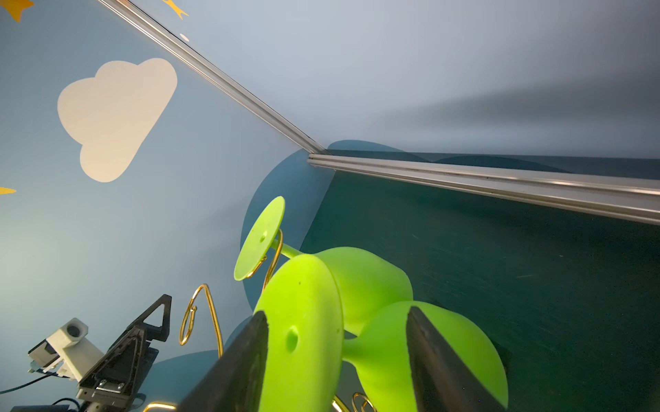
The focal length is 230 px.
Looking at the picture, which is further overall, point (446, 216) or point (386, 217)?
point (386, 217)

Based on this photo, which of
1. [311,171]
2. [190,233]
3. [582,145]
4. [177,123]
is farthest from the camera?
[311,171]

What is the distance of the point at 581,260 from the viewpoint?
28.3 centimetres

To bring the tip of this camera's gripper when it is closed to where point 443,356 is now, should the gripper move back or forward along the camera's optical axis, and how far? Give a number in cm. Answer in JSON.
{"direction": "back", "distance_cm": 2.7}

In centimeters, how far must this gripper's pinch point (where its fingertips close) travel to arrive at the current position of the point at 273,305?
4.7

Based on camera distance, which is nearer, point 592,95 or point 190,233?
point 592,95

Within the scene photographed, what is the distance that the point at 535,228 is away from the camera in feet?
1.072

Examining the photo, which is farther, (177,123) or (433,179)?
(177,123)

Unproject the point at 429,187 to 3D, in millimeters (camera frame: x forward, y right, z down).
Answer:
(481, 201, -2)

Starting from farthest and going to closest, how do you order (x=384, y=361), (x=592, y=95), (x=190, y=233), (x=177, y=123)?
(x=190, y=233) > (x=177, y=123) > (x=592, y=95) > (x=384, y=361)

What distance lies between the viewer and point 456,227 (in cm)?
40.9

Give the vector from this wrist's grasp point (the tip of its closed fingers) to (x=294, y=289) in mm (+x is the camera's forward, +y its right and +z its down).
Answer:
(26, -19, -1)

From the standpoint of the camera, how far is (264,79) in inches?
20.16

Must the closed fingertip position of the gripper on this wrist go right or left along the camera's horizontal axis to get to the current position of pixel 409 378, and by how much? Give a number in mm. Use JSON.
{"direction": "right", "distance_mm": 43}

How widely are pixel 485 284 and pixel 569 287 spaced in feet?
0.294

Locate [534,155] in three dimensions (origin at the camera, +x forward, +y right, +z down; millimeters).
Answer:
(315, 274, -42)

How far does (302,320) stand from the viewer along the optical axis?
105 mm

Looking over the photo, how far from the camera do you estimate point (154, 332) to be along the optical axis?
41.3cm

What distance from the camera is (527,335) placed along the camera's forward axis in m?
0.289

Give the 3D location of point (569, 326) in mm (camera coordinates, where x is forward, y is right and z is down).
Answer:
(268, 274, 150)

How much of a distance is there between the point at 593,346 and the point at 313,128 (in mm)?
604

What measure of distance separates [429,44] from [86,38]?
70.5cm

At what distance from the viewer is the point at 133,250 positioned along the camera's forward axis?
594 mm

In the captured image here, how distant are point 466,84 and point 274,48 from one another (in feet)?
0.957

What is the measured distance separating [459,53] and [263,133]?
0.588 metres

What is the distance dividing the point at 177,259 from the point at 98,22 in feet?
1.804

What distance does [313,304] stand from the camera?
0.342ft
